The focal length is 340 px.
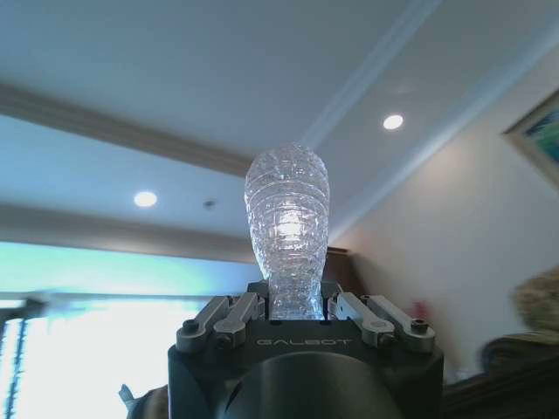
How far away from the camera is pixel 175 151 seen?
1953 millimetres

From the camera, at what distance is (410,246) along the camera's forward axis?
2.43 meters

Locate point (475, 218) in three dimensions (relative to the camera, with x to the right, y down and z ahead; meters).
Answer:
(1.243, 0.045, 2.107)

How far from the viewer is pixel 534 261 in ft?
6.08

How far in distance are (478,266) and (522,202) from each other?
44.8 cm

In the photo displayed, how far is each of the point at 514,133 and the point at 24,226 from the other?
2936mm

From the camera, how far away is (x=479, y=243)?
207.4 centimetres

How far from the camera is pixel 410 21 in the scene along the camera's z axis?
1.67 meters

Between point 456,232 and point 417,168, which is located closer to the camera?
point 456,232

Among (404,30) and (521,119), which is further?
(521,119)

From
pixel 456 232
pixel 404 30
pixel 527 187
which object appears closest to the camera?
pixel 404 30

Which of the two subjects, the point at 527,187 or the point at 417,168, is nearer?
the point at 527,187

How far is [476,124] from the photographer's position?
217.4 centimetres

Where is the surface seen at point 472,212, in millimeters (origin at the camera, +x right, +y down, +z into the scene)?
(1237, 7, 2124)

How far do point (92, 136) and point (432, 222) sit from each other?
2.13 m

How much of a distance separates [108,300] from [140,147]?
1.57 m

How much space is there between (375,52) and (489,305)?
61.86 inches

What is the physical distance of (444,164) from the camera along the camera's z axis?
2.31 metres

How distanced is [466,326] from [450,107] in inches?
55.36

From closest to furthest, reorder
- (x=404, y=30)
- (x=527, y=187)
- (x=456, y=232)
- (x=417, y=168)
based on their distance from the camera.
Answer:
(x=404, y=30) → (x=527, y=187) → (x=456, y=232) → (x=417, y=168)

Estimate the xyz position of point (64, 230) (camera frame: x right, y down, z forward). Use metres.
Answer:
(-1.320, 0.122, 2.118)

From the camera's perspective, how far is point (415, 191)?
2.46 meters

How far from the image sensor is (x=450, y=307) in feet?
7.06
